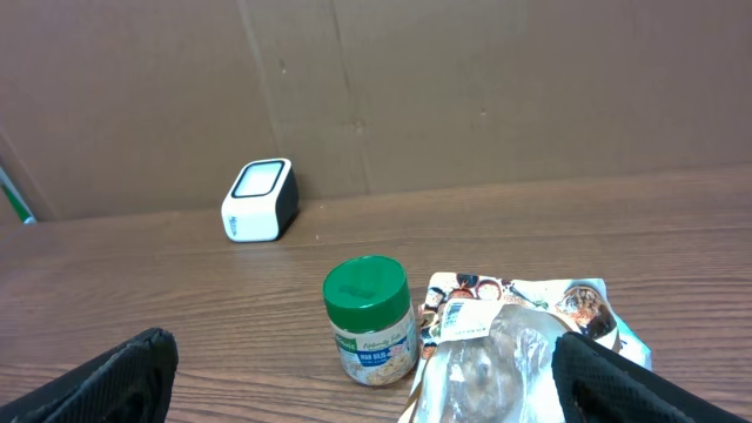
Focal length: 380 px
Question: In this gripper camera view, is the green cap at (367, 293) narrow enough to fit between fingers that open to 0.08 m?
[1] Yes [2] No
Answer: 1

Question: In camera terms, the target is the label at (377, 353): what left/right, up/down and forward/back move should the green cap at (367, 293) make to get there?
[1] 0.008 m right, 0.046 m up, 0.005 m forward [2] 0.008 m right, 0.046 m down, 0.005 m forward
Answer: 2

